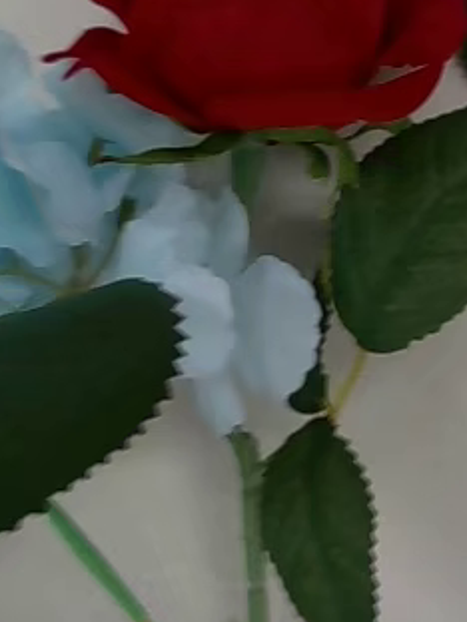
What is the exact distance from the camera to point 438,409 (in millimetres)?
215

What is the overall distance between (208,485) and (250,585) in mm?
32

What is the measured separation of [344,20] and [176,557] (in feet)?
0.547

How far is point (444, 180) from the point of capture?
16.9 cm

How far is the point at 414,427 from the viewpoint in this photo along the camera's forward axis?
217 mm

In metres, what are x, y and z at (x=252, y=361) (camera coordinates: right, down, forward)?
(0.004, 0.011, 0.178)

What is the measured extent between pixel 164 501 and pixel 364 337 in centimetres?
10.1

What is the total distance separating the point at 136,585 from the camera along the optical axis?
0.249m

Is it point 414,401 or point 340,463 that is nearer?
point 340,463

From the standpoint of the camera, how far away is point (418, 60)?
168 mm

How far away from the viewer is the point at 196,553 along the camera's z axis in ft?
0.793

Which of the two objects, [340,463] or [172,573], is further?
[172,573]

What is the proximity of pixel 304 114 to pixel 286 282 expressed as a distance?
39 mm

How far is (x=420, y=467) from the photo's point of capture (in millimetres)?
218

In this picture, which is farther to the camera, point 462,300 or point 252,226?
point 252,226

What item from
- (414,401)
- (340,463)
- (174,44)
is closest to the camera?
(174,44)

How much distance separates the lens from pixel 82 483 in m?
0.251

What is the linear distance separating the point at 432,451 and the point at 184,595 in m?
0.090

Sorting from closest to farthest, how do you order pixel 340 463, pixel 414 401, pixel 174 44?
1. pixel 174 44
2. pixel 340 463
3. pixel 414 401

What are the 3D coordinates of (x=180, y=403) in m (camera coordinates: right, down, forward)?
(-0.016, 0.028, 0.238)

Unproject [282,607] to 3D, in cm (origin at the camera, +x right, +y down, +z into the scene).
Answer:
(1.5, 8.8, 23.6)

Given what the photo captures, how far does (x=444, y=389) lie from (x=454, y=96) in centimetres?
7.8

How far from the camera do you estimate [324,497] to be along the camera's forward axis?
18.0 centimetres
